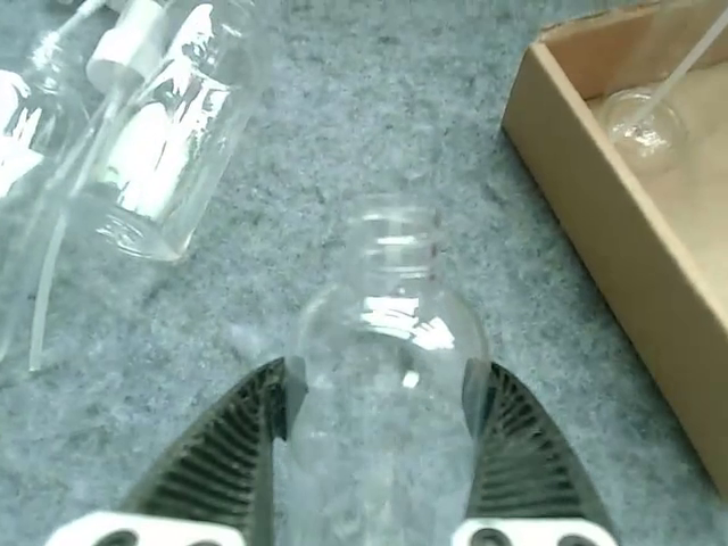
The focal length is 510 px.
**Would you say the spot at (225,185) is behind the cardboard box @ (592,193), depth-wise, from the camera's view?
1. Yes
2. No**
1. Yes

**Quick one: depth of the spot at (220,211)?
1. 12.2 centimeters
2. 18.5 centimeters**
2. 18.5 centimeters

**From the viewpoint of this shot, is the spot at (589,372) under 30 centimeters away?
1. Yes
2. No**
1. Yes

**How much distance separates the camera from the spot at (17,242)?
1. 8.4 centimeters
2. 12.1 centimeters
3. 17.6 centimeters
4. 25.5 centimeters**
3. 17.6 centimeters

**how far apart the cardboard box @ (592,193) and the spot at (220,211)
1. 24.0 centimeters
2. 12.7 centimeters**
2. 12.7 centimeters

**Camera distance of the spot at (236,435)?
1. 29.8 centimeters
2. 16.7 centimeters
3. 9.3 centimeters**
3. 9.3 centimeters

